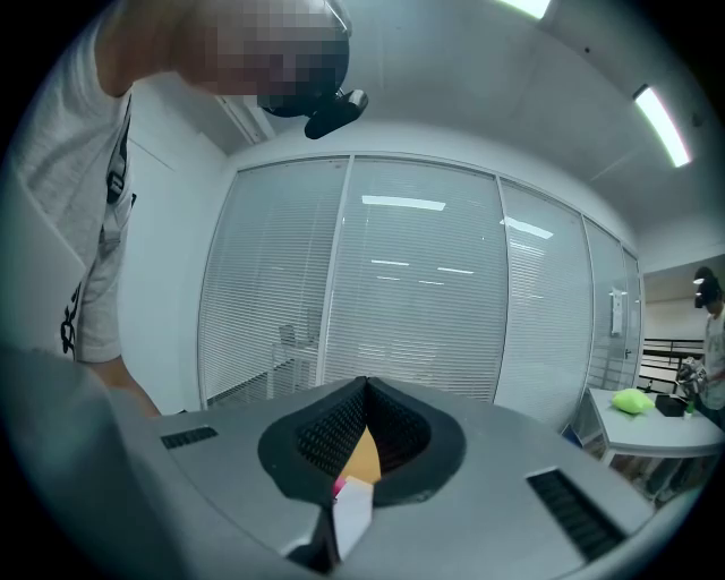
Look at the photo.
Query: which one closer to camera, pixel (x=334, y=180) or pixel (x=522, y=279)? Answer in JSON.
Result: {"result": "pixel (x=522, y=279)"}
Query: please estimate depth for pixel (x=442, y=142)
(in cm) Roughly is fine. Answer in JSON.
Result: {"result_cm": 100}
Query: Pixel (x=334, y=180) is how far from pixel (x=418, y=363)? (in cm) Roughly is fine. Answer in JSON.
Result: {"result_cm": 126}
Query: Could you work out the distance between pixel (x=264, y=206) and pixel (x=355, y=350)? (in cm) Roughly is fine. Answer in JSON.
Result: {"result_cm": 119}
